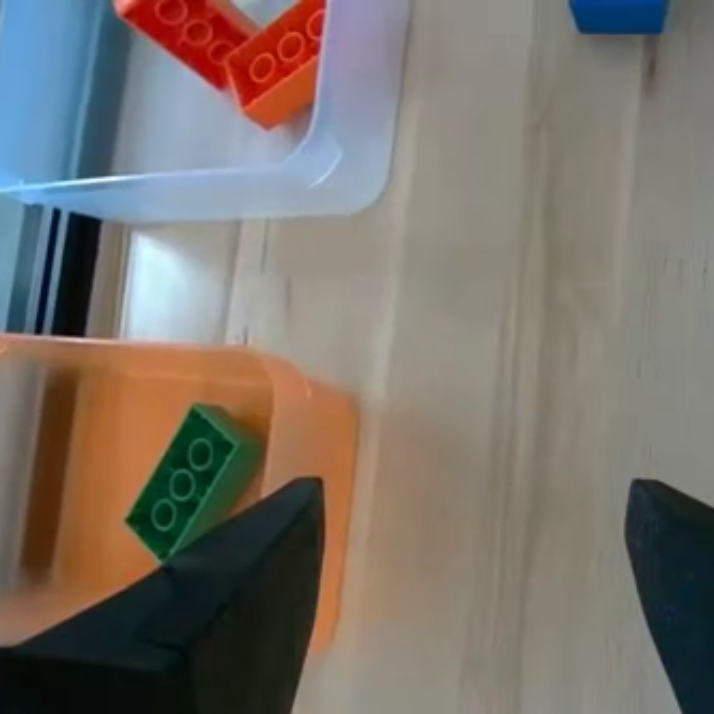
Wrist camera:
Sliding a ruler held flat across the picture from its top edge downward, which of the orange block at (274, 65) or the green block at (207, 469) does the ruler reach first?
the orange block

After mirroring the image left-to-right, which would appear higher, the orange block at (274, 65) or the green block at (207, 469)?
the orange block

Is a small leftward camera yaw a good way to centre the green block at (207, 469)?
yes

